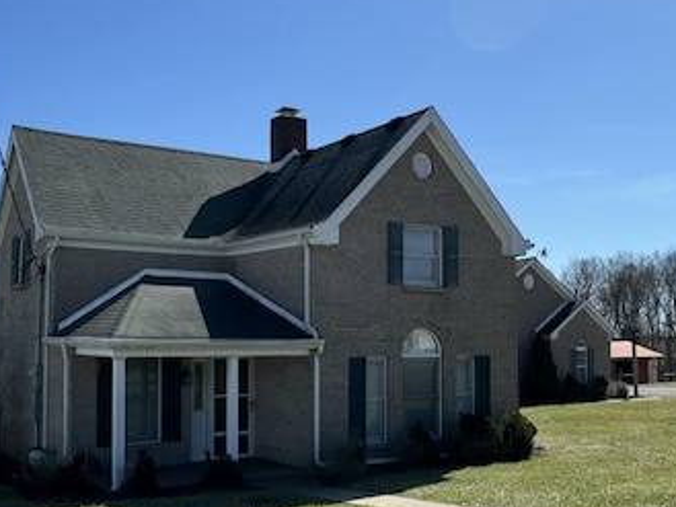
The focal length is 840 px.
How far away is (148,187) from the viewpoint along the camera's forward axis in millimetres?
20668

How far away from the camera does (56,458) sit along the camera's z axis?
16.7m

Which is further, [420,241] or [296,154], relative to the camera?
[296,154]

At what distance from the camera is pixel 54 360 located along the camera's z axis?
17.5 m

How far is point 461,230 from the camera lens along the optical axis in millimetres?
20284

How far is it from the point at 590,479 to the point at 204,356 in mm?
7598

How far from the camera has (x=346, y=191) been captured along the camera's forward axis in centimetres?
1824

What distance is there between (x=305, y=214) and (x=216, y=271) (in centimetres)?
278

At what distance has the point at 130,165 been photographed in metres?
21.2

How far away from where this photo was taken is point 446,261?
19807 millimetres

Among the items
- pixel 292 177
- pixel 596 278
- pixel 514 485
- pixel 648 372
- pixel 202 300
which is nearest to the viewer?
pixel 514 485

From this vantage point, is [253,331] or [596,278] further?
[596,278]

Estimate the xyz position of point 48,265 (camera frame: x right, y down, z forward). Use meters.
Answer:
(-6.10, 0.27, 17.74)

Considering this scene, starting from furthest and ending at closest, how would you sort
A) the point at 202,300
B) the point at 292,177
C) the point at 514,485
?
the point at 292,177 → the point at 202,300 → the point at 514,485

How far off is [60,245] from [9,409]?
5.09 metres

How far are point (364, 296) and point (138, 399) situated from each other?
5.33 m

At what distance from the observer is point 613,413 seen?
29.8 metres

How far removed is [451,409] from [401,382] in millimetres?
1610

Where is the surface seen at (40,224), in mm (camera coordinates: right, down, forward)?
(-6194, -586, 17567)

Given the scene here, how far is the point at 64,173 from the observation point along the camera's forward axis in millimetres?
19483

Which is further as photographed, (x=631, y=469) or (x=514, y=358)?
(x=514, y=358)

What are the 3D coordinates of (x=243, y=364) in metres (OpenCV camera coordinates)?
(-2.16, 2.54, 19.12)

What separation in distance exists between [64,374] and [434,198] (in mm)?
9093
